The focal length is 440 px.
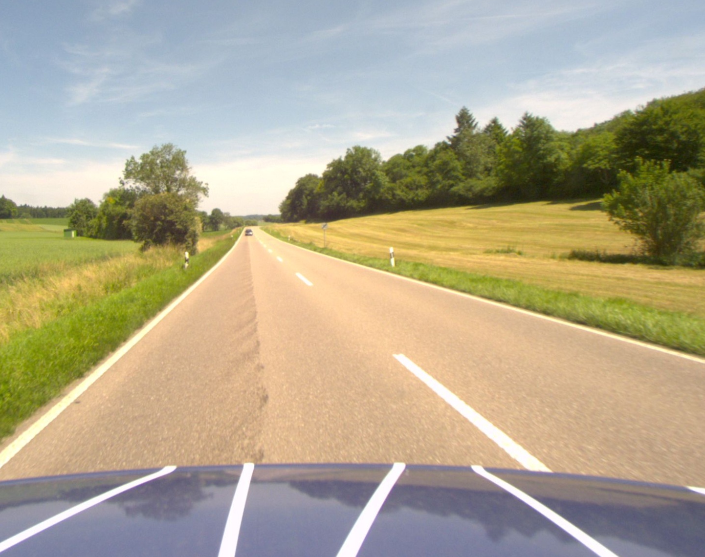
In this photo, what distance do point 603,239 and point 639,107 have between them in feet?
122

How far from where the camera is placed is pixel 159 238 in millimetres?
32204

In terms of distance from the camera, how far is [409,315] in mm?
9633

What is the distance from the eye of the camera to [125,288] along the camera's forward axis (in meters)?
16.0

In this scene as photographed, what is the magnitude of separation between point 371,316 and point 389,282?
674 centimetres

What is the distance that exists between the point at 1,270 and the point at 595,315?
832 inches

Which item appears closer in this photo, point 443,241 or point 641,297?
point 641,297

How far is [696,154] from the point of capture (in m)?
71.3

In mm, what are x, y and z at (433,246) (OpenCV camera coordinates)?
(8388, -3738, 54561)

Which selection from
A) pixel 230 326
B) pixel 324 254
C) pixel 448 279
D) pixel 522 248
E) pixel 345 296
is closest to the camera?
pixel 230 326

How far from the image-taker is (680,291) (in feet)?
64.4

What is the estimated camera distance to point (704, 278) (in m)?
25.7

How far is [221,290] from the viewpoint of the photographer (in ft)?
43.4

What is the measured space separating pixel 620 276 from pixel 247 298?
2063cm

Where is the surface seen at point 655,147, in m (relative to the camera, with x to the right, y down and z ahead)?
(40.28, -18.58, 72.23)

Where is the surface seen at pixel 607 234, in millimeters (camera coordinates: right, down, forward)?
(24633, -4751, 52264)

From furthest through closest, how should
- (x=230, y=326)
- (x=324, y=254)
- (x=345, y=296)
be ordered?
(x=324, y=254) → (x=345, y=296) → (x=230, y=326)

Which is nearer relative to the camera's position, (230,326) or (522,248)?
(230,326)

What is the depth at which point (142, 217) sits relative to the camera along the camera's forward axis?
1298 inches

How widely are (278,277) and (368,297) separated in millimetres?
5869

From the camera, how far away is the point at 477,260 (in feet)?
117

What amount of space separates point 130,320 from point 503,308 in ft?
26.3

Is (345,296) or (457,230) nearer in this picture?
(345,296)
